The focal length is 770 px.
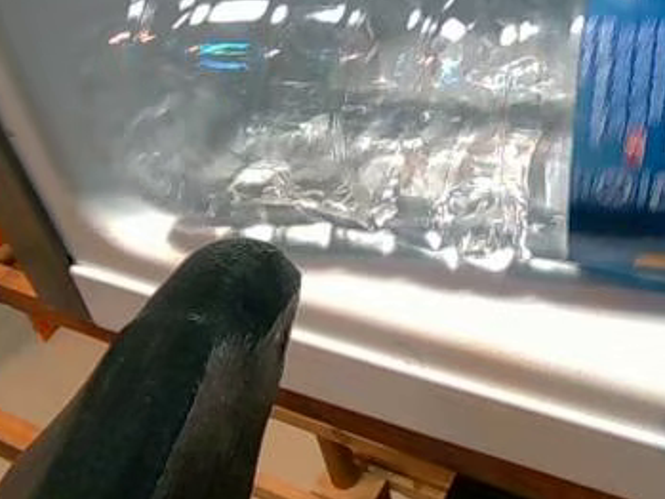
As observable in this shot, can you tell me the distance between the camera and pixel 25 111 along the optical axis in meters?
0.180

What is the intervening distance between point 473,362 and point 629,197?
0.045m

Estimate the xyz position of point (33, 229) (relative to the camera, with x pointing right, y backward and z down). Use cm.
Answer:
(-7.4, -20.2, -0.5)

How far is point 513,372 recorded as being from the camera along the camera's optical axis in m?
0.146

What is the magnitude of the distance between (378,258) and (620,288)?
5.0 centimetres

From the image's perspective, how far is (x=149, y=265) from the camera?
18.6cm

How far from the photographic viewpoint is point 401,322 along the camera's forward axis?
0.515 ft

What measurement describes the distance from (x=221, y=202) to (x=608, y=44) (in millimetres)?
87

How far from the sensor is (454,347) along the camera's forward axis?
0.152m

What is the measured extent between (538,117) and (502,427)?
2.47 inches

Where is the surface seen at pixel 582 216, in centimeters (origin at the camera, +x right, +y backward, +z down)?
(4.6, -13.6, -0.6)

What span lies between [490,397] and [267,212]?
0.059 meters

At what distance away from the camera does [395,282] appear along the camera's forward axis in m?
0.162

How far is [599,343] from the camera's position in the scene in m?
0.141

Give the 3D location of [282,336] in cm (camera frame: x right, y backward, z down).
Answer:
(-0.6, -10.1, 1.1)

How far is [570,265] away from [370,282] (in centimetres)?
4.2

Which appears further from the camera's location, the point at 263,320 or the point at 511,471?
the point at 511,471

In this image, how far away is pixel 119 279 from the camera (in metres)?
0.197

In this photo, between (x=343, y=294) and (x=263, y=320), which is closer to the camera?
(x=263, y=320)

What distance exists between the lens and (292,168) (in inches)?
6.31
